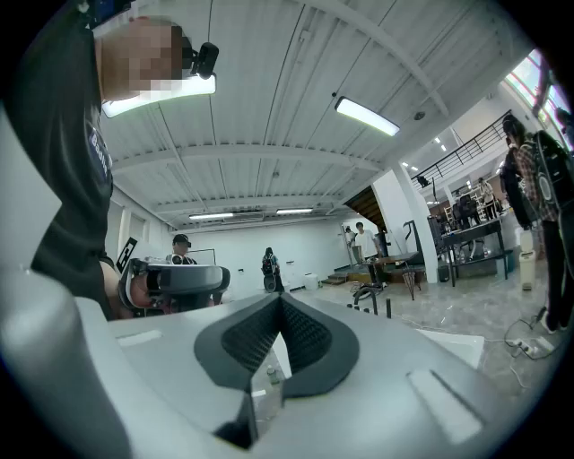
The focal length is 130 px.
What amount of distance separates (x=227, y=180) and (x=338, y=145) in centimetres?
234.9

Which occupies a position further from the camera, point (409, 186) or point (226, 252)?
point (226, 252)

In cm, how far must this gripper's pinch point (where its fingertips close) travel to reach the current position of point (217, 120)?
209.8

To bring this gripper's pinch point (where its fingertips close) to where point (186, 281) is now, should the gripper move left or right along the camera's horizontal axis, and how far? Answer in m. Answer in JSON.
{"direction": "left", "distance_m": 0.113}

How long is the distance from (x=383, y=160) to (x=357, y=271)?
3.57m

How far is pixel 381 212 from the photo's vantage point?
10.672 feet

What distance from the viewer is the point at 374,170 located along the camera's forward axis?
282.3 centimetres

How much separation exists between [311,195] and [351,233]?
2.81 metres

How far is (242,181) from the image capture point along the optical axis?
2.85m

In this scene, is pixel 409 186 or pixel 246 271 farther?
pixel 246 271

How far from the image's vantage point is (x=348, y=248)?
229.20 inches

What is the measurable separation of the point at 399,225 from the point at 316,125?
326.8cm

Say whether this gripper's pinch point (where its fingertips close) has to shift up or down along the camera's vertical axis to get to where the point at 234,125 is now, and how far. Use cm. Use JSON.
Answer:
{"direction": "up", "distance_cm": 142.8}

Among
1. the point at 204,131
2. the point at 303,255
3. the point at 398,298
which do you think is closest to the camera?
the point at 204,131

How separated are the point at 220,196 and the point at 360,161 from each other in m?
3.42

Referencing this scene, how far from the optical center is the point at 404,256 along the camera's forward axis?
1.93 metres

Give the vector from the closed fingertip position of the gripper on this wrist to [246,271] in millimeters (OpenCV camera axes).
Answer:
(-1369, 1506, 4448)

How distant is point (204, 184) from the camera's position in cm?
260.1

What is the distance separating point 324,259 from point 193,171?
5288mm

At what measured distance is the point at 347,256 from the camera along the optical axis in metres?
5.80

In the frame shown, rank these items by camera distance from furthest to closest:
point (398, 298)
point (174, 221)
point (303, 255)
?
point (303, 255) > point (174, 221) > point (398, 298)

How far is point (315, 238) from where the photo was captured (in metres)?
5.59

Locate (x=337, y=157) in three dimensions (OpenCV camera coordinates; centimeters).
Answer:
(104.0, -138.5, 242.8)

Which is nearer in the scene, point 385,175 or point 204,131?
point 204,131

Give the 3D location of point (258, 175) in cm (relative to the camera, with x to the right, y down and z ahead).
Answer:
(-56.7, -110.6, 276.9)

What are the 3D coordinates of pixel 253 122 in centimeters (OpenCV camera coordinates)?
(-43.1, -141.5, 154.4)

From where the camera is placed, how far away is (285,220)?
510.2cm
